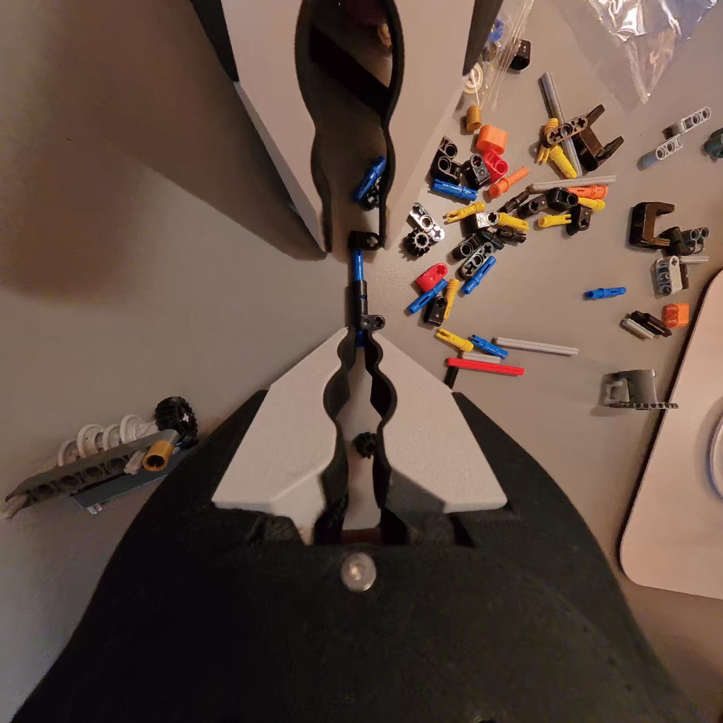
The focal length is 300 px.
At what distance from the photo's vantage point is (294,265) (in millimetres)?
146

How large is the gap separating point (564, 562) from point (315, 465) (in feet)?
0.17

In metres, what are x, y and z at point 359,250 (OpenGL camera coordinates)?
(-0.001, 0.054, -0.148)

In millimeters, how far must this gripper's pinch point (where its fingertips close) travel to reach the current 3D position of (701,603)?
331

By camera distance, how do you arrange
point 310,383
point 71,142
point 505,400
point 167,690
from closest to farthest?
point 167,690 < point 310,383 < point 71,142 < point 505,400

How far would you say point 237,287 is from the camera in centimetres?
14.2

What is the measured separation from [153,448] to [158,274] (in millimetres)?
76

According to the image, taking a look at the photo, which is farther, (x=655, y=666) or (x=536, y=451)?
(x=536, y=451)

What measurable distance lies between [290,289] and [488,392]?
0.405 feet

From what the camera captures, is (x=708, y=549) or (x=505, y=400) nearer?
(x=505, y=400)

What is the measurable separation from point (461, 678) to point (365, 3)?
0.687 feet

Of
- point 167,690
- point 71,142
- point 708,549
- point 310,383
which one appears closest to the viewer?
point 167,690

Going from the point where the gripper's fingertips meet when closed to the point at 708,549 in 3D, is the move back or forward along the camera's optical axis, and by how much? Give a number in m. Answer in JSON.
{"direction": "forward", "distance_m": 0.066}

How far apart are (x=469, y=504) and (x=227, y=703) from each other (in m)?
0.05

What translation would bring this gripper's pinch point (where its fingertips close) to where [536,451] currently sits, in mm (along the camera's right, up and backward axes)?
(106, -70, -33)

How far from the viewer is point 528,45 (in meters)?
0.15

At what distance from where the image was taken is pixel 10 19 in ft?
0.38

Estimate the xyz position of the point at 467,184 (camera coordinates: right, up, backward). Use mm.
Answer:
(57, 94, -161)

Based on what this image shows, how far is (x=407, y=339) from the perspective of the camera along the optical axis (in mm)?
162

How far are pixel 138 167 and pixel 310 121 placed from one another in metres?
0.08

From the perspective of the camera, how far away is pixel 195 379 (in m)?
0.14

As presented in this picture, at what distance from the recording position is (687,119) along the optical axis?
0.18 metres

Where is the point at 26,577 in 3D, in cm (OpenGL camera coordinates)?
(-14.7, -9.5, -13.3)

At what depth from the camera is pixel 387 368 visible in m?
0.10

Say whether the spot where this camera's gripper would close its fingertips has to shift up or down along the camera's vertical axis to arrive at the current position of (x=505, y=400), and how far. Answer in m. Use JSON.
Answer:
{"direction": "down", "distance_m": 0.038}

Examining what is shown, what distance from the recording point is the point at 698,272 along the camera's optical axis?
0.20 meters

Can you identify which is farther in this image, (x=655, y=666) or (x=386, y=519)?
(x=386, y=519)
